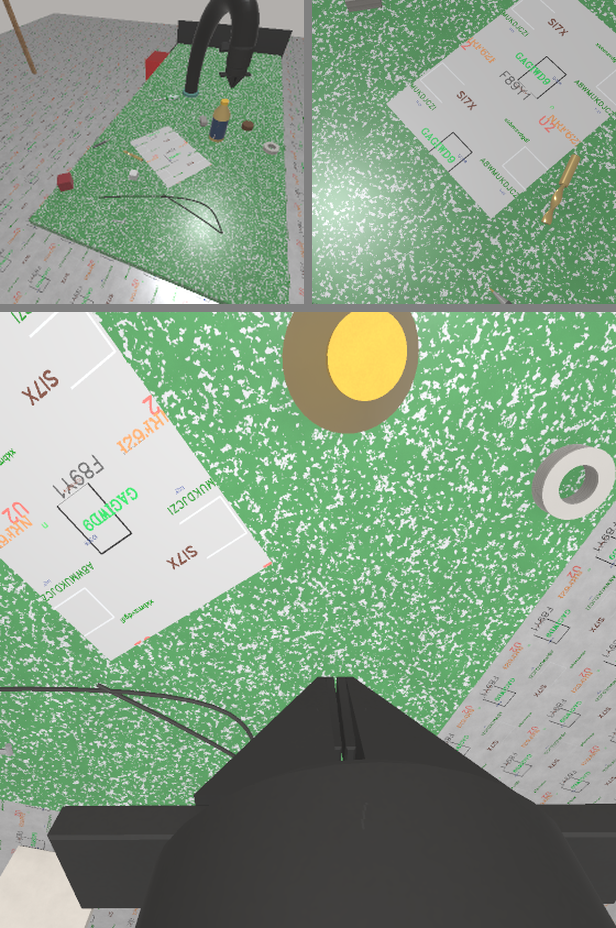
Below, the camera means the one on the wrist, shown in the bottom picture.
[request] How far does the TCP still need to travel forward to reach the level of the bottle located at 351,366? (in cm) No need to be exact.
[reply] Looking down the gripper's axis, the fingertips are behind the bottle located at 351,366 by 10 cm.
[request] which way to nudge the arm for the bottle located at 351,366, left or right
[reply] In this image, the bottle located at 351,366 sits on the gripper's right.
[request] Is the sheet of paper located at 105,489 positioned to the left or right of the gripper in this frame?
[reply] To line up with the sheet of paper located at 105,489, the gripper must shift left.
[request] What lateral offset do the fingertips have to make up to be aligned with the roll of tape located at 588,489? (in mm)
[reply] The left/right displacement of the roll of tape located at 588,489 relative to the tool tip is 238 mm to the right.
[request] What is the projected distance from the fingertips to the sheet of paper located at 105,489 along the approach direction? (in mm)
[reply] In the gripper's forward direction, the gap from the tips to the sheet of paper located at 105,489 measures 284 mm.
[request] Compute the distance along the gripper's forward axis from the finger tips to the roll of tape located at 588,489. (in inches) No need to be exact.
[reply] The along-axis distance from the fingertips to the roll of tape located at 588,489 works out to 11 in.
